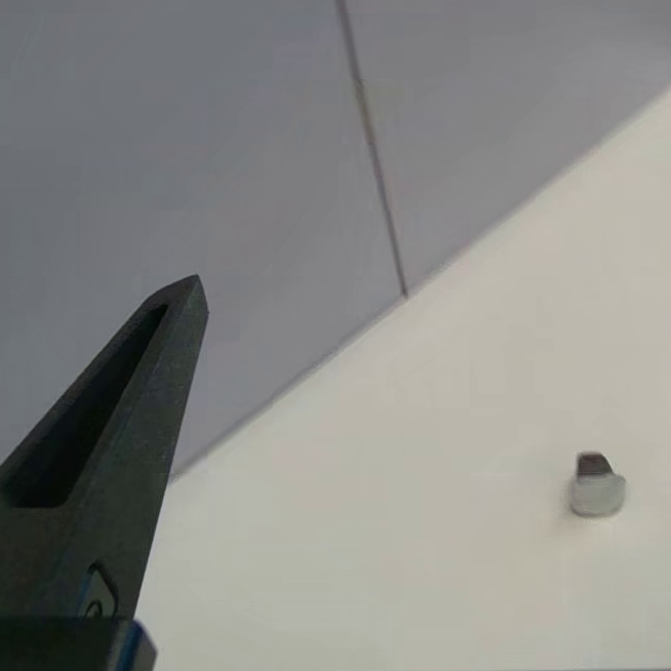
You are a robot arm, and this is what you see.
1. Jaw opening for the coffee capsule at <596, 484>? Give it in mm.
32 mm
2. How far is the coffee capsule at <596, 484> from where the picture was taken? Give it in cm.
38.2 cm from the camera.
